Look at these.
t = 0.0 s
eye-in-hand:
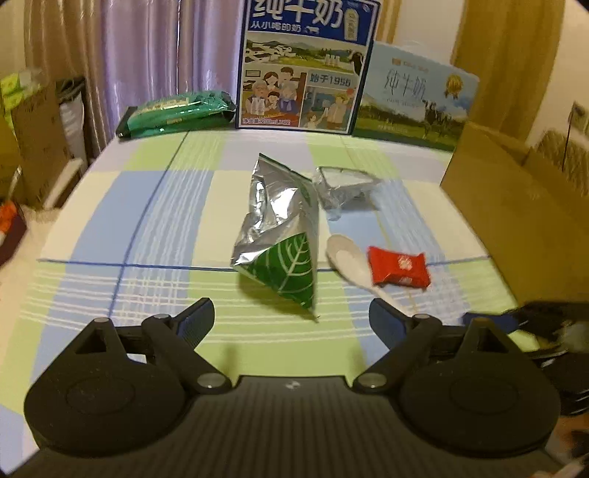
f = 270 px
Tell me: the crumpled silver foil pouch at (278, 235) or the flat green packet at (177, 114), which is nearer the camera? the crumpled silver foil pouch
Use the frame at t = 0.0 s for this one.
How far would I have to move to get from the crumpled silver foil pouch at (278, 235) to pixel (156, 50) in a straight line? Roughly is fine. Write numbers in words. one thousand two hundred ninety-five millimetres
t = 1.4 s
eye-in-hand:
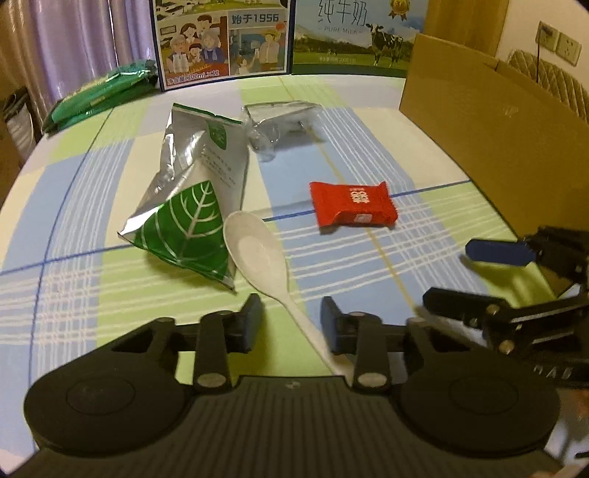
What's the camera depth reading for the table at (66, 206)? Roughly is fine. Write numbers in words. two hundred eight millimetres
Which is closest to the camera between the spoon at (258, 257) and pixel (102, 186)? the spoon at (258, 257)
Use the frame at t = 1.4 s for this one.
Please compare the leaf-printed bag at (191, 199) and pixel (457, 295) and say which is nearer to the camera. pixel (457, 295)
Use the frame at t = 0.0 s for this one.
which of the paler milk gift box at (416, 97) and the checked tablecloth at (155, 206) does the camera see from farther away the paler milk gift box
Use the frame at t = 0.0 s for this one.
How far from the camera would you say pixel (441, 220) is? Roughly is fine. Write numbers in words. three hundred fifty-eight millimetres
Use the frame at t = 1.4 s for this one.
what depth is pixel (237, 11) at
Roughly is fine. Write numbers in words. three hundred five millimetres
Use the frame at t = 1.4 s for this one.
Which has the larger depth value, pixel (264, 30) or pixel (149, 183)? pixel (264, 30)
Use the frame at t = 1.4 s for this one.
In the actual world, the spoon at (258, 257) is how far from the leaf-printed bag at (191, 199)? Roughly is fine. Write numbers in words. sixty millimetres
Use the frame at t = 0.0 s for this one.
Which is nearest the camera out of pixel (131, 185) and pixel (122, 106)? pixel (131, 185)
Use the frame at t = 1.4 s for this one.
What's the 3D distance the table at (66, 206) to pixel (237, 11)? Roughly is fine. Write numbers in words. three hundred fifty-five millimetres
